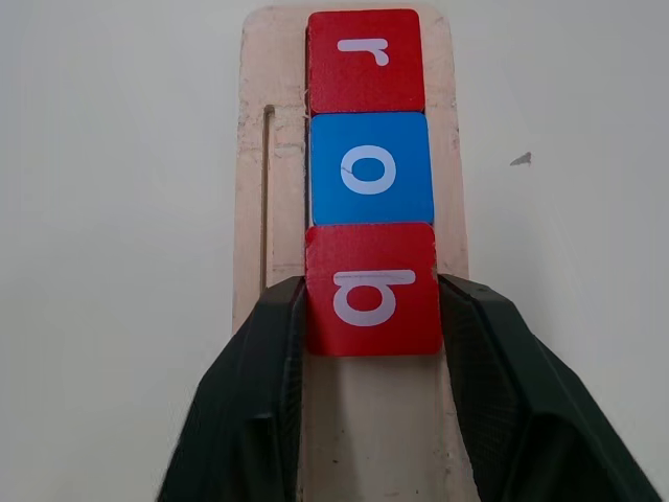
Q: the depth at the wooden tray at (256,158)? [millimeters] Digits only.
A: 119
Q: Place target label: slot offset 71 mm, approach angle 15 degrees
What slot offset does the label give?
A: 71 mm
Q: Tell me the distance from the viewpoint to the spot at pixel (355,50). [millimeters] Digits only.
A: 112
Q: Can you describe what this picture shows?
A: A dark two-fingered gripper is at a red tile with a white letter, in line with a blue and another red letter tile on a pale wooden holder on a white surface.
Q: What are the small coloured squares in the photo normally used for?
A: Learning letters and spelling
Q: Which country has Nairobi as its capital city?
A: Kenya
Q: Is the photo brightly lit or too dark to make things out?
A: Clear enough to make things out
